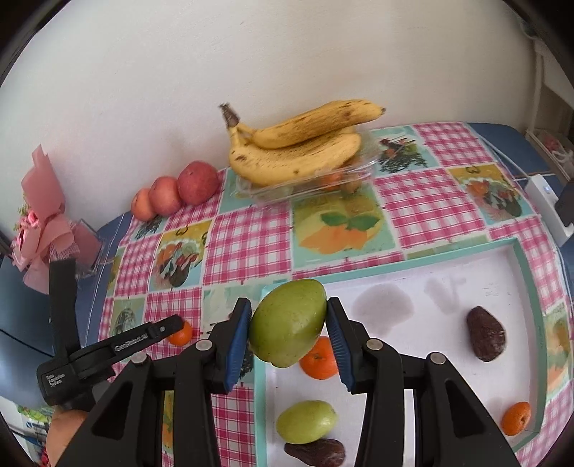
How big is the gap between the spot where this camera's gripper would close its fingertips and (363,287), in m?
0.108

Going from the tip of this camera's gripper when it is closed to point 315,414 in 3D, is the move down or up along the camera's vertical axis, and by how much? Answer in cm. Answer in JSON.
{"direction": "down", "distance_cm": 9.3}

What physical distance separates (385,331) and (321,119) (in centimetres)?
24.5

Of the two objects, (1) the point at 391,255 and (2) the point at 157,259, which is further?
(2) the point at 157,259

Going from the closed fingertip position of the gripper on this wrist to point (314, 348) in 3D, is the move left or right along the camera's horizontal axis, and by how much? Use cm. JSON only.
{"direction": "right", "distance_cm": 2.2}

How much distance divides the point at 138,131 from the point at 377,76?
0.455 metres

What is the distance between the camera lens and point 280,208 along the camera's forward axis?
0.303 meters

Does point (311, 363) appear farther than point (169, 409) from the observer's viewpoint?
No

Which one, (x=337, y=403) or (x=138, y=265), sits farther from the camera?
(x=138, y=265)

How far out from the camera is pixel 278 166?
245mm

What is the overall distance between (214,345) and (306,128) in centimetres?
25.7

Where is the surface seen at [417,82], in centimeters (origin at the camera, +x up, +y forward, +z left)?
(28.6, 25.2, -22.9)

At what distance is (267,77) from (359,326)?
1.183 ft

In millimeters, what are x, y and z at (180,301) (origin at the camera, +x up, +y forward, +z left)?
(-76, 275, 146)

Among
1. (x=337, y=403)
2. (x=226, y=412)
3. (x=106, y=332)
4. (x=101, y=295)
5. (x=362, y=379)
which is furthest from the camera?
(x=101, y=295)

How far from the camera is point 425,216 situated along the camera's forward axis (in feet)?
0.716

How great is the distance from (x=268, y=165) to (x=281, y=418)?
259 millimetres

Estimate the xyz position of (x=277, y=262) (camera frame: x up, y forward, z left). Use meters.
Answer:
(-0.018, 0.253, 0.010)

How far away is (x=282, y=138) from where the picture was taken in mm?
256

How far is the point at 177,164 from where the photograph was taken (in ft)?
1.313

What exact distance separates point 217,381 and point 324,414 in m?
0.123

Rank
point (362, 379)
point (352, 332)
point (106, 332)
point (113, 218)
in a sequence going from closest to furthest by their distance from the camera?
point (362, 379), point (352, 332), point (106, 332), point (113, 218)

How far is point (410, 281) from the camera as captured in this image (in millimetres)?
192

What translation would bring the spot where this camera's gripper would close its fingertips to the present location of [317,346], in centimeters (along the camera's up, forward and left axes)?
(-4.4, 3.6, -2.4)

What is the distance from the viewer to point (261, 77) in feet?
0.894

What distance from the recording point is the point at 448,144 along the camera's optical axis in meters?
0.268

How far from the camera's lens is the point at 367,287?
0.672 ft
